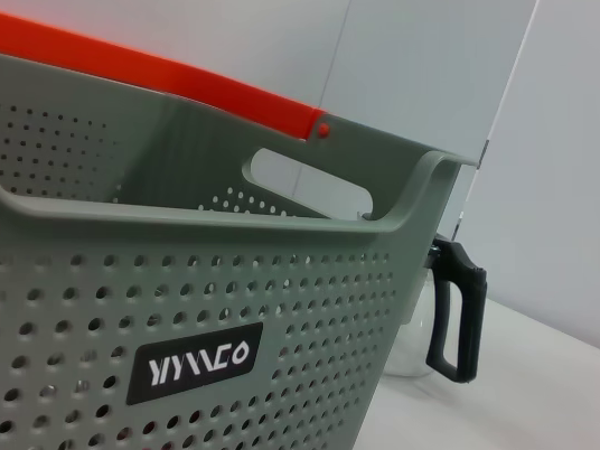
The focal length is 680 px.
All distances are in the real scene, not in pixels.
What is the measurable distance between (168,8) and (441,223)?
1.926 ft

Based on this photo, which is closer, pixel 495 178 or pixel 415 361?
pixel 415 361

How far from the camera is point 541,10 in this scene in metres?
0.90

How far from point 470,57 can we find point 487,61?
0.149ft

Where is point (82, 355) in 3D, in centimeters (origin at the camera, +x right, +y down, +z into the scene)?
(-6.5, 3.9, 20.6)

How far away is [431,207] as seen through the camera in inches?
13.24

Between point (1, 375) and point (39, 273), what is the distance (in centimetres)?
3.1

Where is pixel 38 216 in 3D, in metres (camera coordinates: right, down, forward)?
(-0.065, -0.002, 0.173)

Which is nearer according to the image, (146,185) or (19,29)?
(19,29)

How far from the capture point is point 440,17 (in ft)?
2.42

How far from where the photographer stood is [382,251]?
31.6cm

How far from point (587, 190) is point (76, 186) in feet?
2.17

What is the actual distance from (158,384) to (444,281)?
1.175 ft

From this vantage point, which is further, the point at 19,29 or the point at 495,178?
the point at 495,178

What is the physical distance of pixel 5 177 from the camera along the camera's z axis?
1.430 feet

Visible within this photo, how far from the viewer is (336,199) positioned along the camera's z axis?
0.74m

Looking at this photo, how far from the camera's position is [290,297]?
271 millimetres

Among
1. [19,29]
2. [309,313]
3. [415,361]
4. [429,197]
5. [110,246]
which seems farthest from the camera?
[415,361]

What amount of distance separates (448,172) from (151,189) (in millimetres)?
246

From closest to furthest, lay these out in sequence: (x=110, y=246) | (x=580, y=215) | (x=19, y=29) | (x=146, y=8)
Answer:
(x=110, y=246), (x=19, y=29), (x=146, y=8), (x=580, y=215)

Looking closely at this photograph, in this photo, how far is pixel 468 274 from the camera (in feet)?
1.73

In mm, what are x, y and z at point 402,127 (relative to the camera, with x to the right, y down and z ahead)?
(115, -110, 765)

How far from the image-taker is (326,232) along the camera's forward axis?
0.27 m
